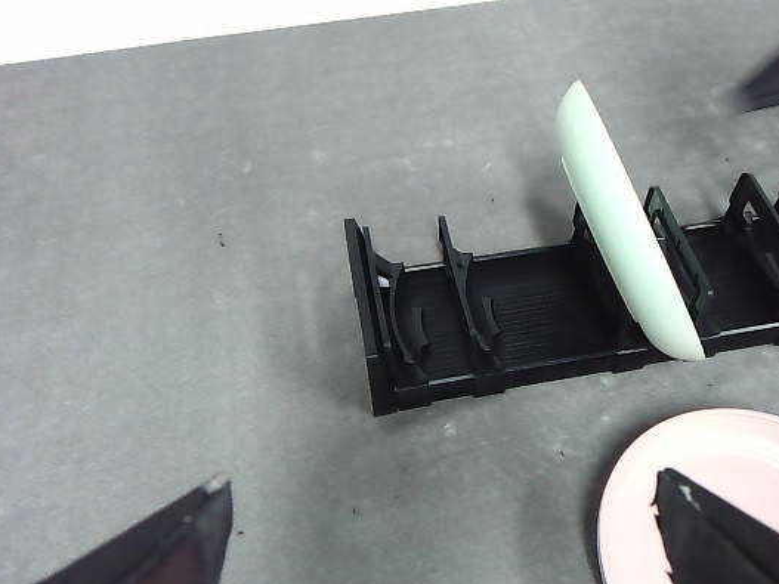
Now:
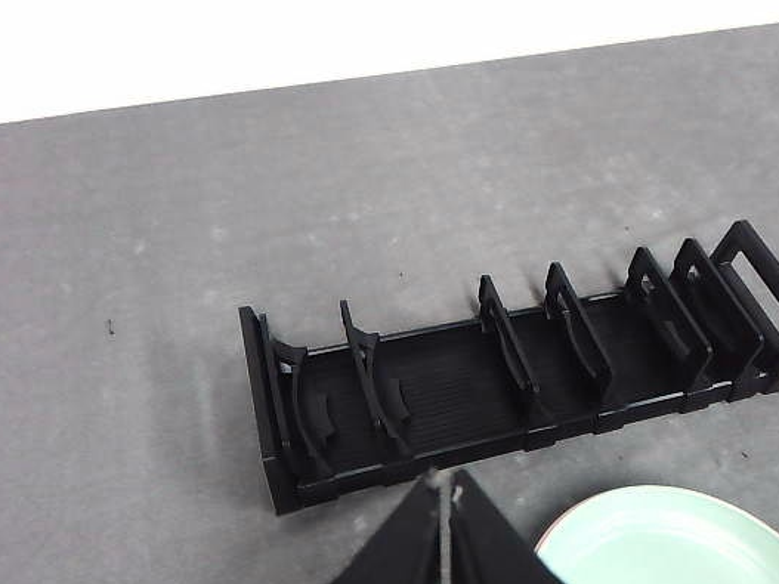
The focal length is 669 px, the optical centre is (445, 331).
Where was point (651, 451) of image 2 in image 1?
[742, 380]
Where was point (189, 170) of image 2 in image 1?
[292, 96]
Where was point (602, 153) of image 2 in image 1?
[704, 83]
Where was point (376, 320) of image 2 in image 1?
[468, 241]
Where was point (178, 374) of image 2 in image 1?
[282, 285]
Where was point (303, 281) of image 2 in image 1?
[399, 203]
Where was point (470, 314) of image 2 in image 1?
[562, 239]
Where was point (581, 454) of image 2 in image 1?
[669, 379]
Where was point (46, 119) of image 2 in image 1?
[159, 45]
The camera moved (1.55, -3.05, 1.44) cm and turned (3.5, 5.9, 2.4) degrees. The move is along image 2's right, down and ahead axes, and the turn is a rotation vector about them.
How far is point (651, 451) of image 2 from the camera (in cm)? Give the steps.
Match in image 1: (742, 380)
Lens distortion: small
Corrected for the turn = (742, 380) rotated by (-3.5, -5.9, -2.4) degrees = (667, 408)
Parallax in y = 408 − 451 = -43 px
Pixels from centre = 408 − 331 = 77 px
Depth = (focal length × move down − pixels from centre × move ahead) ÷ parallax = (669 × (-3.05) − 77 × 1.44) ÷ (-43) = (-2040.45 − 110.88) ÷ (-43) = -2151.33 ÷ (-43) = 50.0 cm
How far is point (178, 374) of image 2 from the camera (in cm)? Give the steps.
Match in image 1: (282, 285)
Lens distortion: small
Corrected for the turn = (282, 285) rotated by (-3.5, -5.9, -2.4) degrees = (206, 334)
Parallax in y = 334 − 374 = -40 px
Pixels from centre = 334 − 331 = 3 px
Depth = (focal length × move down − pixels from centre × move ahead) ÷ parallax = (669 × (-3.05) − 3 × 1.44) ÷ (-40) = (-2040.45 − 4.32) ÷ (-40) = -2044.77 ÷ (-40) = 51.1 cm
